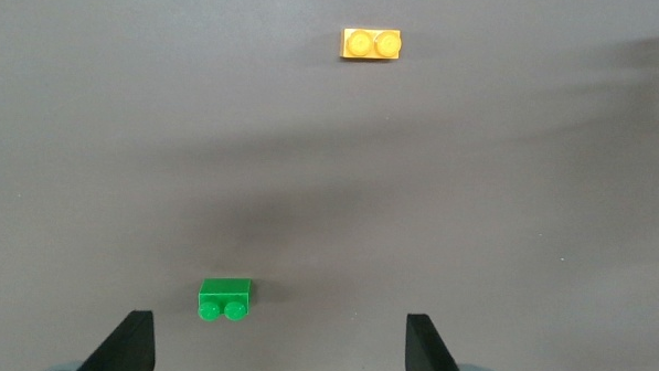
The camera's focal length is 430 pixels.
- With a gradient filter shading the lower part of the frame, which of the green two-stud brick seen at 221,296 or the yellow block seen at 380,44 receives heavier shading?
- The green two-stud brick.
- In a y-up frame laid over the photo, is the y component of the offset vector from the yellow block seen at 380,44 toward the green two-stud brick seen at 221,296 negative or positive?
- Negative.
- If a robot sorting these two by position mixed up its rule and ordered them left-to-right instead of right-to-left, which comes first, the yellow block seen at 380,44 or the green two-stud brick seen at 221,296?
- The green two-stud brick.
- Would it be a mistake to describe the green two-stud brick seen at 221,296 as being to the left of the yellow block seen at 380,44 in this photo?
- No.
